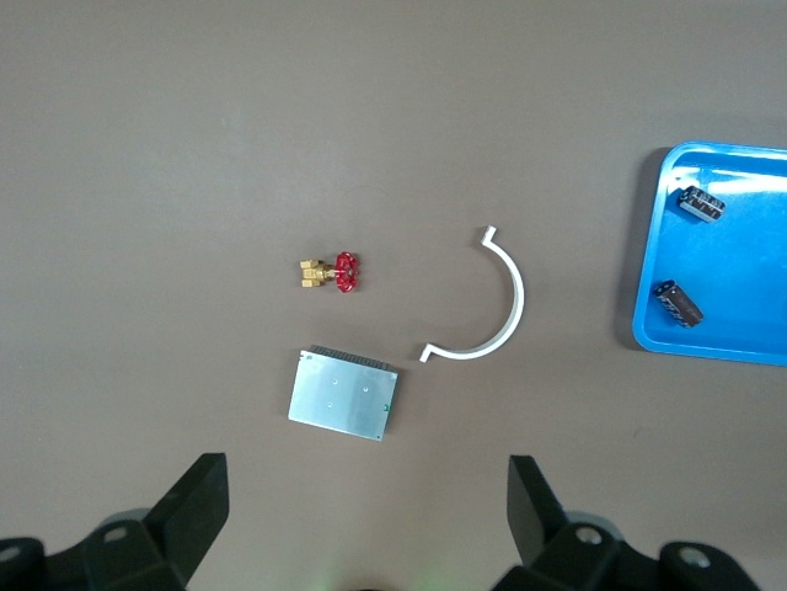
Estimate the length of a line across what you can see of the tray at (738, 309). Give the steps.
Actual span ≈ 26.3 cm
Opposite edges: (708, 357), (726, 144)
Apparent span = sqrt((726 - 708)^2 + (357 - 144)^2) = 214 px
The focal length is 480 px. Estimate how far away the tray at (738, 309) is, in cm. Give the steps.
Distance = focal length * actual span / apparent span = 480 * 26.3 / 214 = 59.0 cm
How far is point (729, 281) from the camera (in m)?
0.618
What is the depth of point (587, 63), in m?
0.585
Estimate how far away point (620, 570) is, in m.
0.098
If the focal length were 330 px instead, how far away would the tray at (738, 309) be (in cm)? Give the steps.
Distance = focal length * actual span / apparent span = 330 * 26.3 / 214 = 40.6 cm
